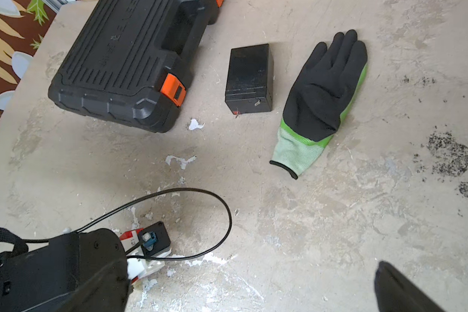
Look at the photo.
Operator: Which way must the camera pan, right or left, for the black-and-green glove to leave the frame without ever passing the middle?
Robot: left
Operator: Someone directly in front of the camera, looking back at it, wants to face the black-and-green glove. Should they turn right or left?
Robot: left
